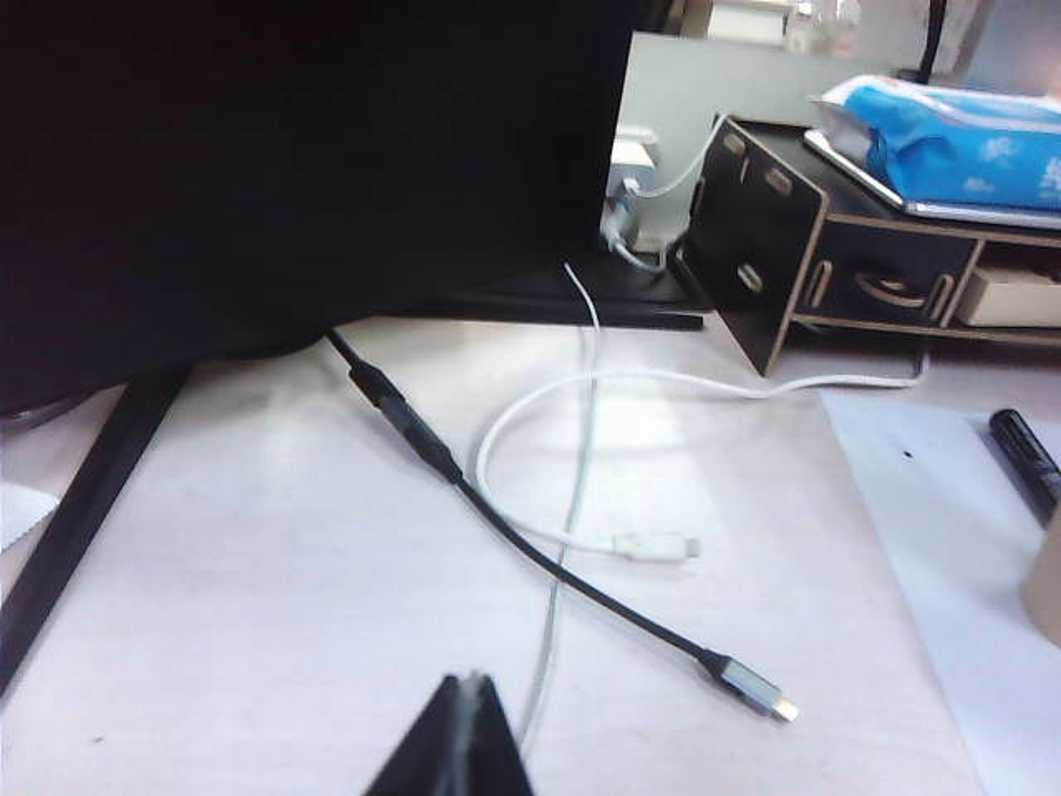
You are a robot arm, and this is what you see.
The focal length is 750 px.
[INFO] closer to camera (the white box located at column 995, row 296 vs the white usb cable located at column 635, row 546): The white usb cable
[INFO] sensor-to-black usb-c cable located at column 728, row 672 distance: 27.9 centimeters
